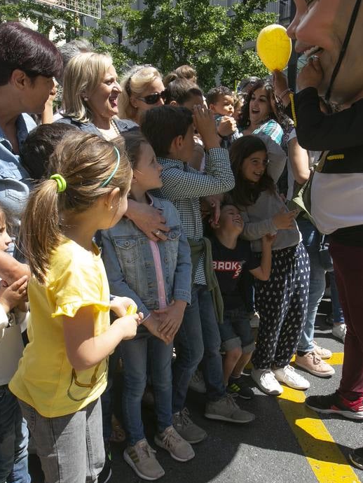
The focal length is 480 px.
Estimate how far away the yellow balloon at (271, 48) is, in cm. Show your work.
Endpoints: (272, 24), (272, 72)
Physical size: about 26.8 cm
Size in the image = 72 - 24 = 48 px
Distance = focal length * physical size / size in the image = 480 * 26.8 / 48 = 268.0 cm
